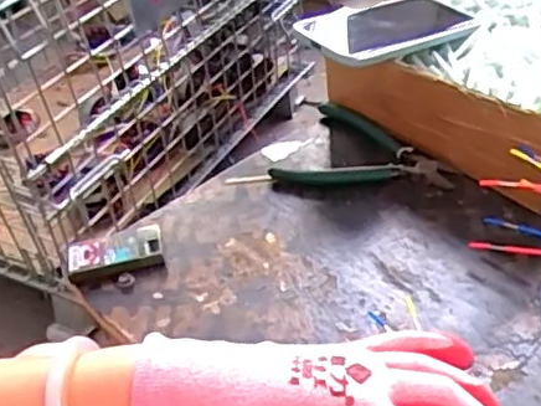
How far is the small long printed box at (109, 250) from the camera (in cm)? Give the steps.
Edges: (66, 265), (163, 242)
Real span: about 7.4 cm
Span in pixels = sqrt((163 - 66)^2 + (265 - 242)^2) = 100 px
Focal length: about 710 px
Depth = focal length * real span / span in pixels = 710 * 7.4 / 100 = 52.5 cm
